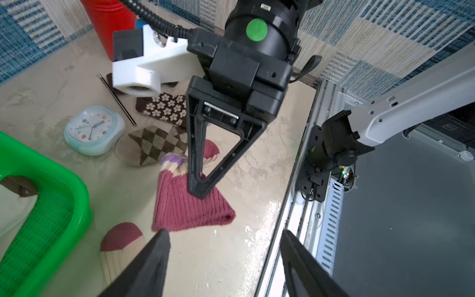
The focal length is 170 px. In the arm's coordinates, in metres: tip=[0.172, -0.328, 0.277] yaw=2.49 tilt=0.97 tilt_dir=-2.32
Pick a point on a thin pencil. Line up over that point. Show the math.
Thin pencil: pixel (116, 99)
Where the gripper would land: (210, 240)
Error right in the picture ≈ -0.246 m
Error up in the picture ≈ 0.286 m
Picture right, in the arm's axes = (cos(yaw), sin(yaw)) = (cos(2.49), sin(2.49)) = (-0.795, 0.606)
Picture up, in the arm's axes = (-sin(yaw), cos(yaw)) = (-0.606, -0.795)
Move = error right * picture right + error up * picture up = -0.246 * (-0.795, 0.606) + 0.286 * (-0.606, -0.795) = (0.022, -0.376) m
New position = tip + move = (0.172, -0.328) + (0.022, -0.376) = (0.194, -0.704) m
Distance to move = sqrt(0.022^2 + (-0.376)^2) = 0.377 m
Lined up before the move (within 0.02 m)? 0.377 >= 0.02, so no
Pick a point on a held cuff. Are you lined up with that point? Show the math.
Held cuff: pixel (190, 209)
Where the gripper would land: (210, 240)
Error right in the picture ≈ -0.027 m
Error up in the picture ≈ 0.019 m
Picture right, in the arm's axes = (cos(yaw), sin(yaw)) = (cos(2.49), sin(2.49)) = (-0.795, 0.606)
Picture up, in the arm's axes = (-sin(yaw), cos(yaw)) = (-0.606, -0.795)
Move = error right * picture right + error up * picture up = -0.027 * (-0.795, 0.606) + 0.019 * (-0.606, -0.795) = (0.010, -0.031) m
New position = tip + move = (0.172, -0.328) + (0.010, -0.031) = (0.182, -0.359) m
Distance to move = sqrt(0.010^2 + (-0.031)^2) = 0.033 m
Lined up (within 0.02 m)? 0.033 >= 0.02, so no
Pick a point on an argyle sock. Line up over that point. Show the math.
Argyle sock: pixel (154, 144)
Where the gripper would land: (210, 240)
Error right in the picture ≈ -0.134 m
Error up in the picture ≈ 0.174 m
Picture right, in the arm's axes = (cos(yaw), sin(yaw)) = (cos(2.49), sin(2.49)) = (-0.795, 0.606)
Picture up, in the arm's axes = (-sin(yaw), cos(yaw)) = (-0.606, -0.795)
Move = error right * picture right + error up * picture up = -0.134 * (-0.795, 0.606) + 0.174 * (-0.606, -0.795) = (0.001, -0.220) m
New position = tip + move = (0.172, -0.328) + (0.001, -0.220) = (0.173, -0.548) m
Distance to move = sqrt(0.001^2 + (-0.220)^2) = 0.220 m
Lined up before the move (within 0.02 m)? 0.220 >= 0.02, so no
